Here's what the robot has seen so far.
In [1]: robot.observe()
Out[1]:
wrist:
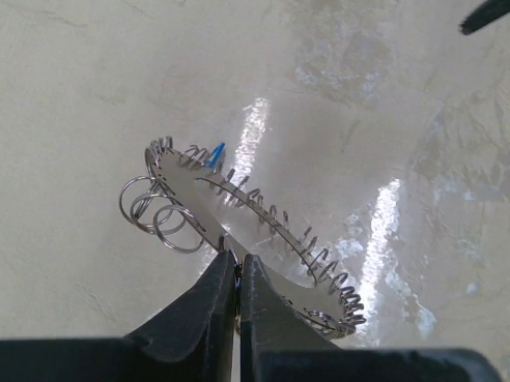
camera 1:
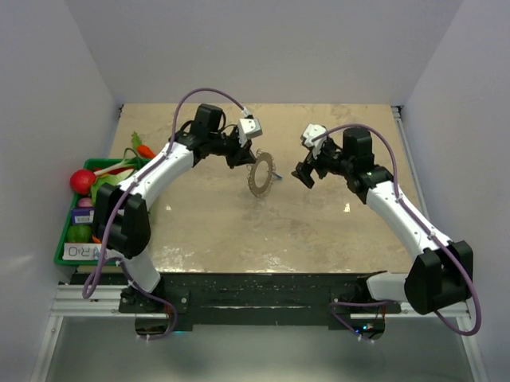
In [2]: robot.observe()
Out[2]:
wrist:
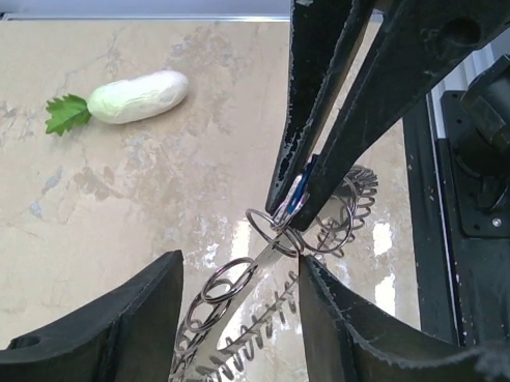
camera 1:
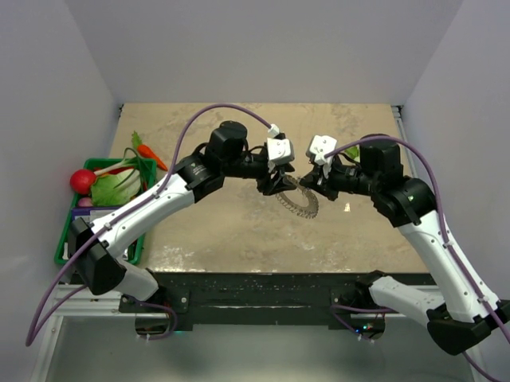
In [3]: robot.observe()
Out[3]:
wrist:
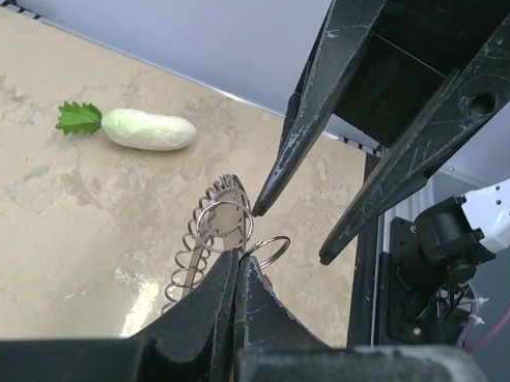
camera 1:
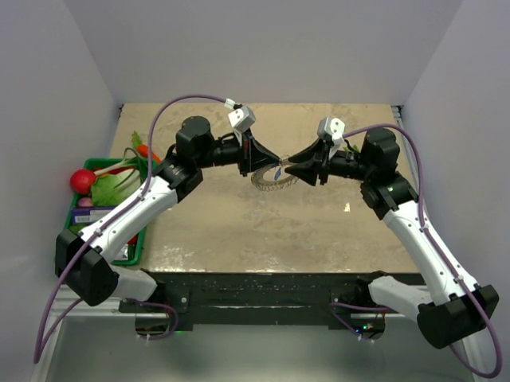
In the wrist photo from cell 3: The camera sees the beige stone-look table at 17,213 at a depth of 48.2 cm.
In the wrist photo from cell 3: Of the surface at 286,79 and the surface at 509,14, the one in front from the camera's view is the surface at 509,14.
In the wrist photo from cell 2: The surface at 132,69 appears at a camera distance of 58.8 cm.
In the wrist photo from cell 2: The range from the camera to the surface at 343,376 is 7.0 cm.
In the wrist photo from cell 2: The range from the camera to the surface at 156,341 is 10.6 cm.
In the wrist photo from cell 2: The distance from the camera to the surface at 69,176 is 51.6 cm.
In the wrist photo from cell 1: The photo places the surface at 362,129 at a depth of 34.6 cm.
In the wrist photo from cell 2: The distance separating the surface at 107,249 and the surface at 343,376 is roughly 44.1 cm.
